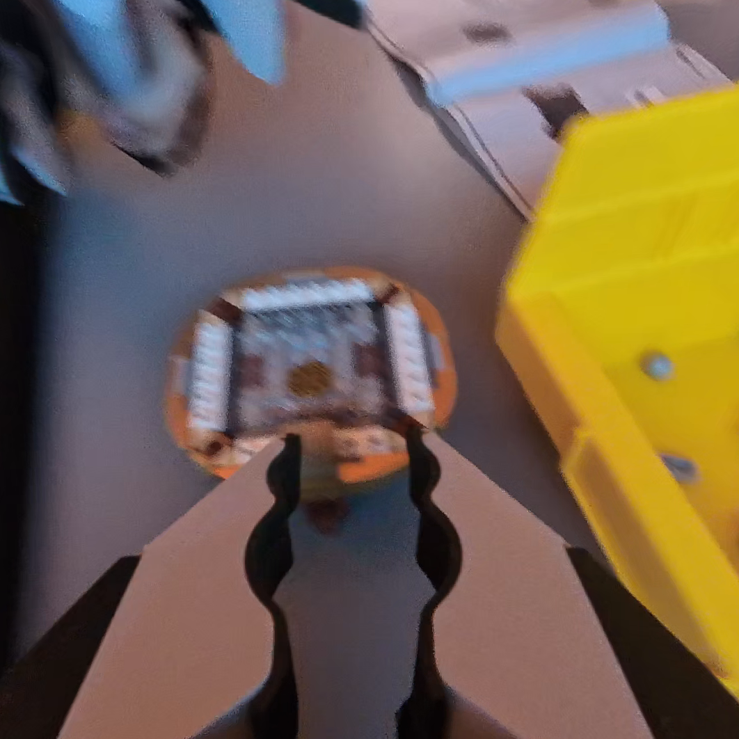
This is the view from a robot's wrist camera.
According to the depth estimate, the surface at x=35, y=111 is 22 cm from the camera.
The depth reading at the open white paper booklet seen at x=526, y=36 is 43 cm.
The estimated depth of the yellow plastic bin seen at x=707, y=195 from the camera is 21 cm.
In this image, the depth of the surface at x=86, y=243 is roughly 33 cm.
